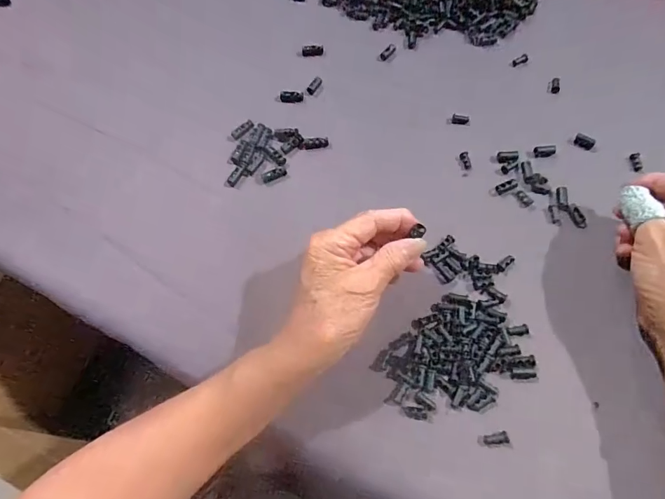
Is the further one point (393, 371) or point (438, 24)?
point (438, 24)

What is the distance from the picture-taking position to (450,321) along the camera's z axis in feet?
1.048

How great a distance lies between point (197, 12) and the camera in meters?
0.556

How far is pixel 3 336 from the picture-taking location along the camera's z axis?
627mm

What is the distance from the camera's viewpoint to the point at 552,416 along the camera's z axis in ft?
0.975

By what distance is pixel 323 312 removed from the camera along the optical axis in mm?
260

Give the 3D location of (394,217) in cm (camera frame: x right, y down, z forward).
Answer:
(4.5, -2.3, 28.8)

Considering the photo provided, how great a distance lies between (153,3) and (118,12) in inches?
1.95

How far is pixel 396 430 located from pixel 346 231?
0.584 ft

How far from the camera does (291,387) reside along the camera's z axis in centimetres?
25.9

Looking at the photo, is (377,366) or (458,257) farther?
(458,257)

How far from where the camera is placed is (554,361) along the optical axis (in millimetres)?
311

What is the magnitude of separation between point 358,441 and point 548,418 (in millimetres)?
148

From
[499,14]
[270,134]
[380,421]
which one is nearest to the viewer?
[380,421]

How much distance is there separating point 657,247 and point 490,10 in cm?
33.6

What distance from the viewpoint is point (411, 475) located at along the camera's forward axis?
32.0cm

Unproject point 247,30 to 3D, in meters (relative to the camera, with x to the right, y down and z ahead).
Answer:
(-0.126, -0.326, 0.593)

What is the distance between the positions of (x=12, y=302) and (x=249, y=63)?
0.522 meters

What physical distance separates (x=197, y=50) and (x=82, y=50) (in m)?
0.145

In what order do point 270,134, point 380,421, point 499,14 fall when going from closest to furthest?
1. point 380,421
2. point 270,134
3. point 499,14

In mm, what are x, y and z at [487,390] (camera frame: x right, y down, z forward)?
(115, 105, 296)

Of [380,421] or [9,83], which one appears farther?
[9,83]

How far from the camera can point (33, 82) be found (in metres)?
0.442
